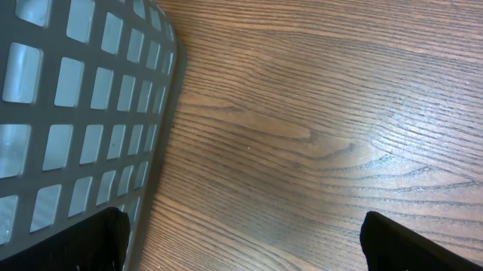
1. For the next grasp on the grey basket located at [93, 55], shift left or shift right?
Left
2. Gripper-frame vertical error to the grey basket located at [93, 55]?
Up: 2.1 inches
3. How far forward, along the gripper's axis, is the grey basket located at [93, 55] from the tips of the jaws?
2.9 inches
